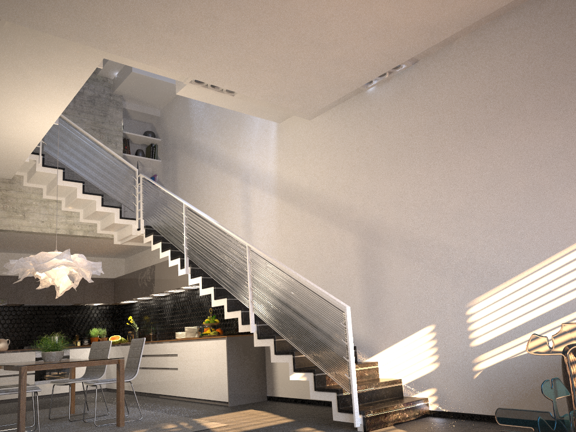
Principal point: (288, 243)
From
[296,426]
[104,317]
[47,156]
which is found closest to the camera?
[296,426]

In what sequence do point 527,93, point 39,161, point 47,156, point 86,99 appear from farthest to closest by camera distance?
1. point 86,99
2. point 47,156
3. point 39,161
4. point 527,93

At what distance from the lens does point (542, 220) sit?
13.4 feet

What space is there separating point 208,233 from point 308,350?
232cm

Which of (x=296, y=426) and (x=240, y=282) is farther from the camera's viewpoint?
(x=240, y=282)

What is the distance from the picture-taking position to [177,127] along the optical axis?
370 inches

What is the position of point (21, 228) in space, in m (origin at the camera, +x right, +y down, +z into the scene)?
(-4.22, -0.24, 7.88)

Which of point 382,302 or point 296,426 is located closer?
point 296,426

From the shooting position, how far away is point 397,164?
528cm

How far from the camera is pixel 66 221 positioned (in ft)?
27.4

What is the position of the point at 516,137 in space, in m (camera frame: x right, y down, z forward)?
(1.97, -0.91, 4.29)

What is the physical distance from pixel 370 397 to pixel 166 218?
410cm

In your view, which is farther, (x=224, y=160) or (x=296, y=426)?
(x=224, y=160)

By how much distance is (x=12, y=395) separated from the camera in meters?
8.66

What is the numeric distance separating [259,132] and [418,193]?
3.06 m

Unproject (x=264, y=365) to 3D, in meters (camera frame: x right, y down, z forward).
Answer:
(-0.32, 1.66, 6.77)

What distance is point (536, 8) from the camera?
13.9 feet

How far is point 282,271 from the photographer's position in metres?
5.14

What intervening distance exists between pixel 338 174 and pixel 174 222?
2.56 meters

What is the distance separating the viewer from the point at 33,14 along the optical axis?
153 inches

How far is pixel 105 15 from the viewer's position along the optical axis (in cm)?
395

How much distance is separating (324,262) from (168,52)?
9.56 ft

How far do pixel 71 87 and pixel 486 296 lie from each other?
464 centimetres
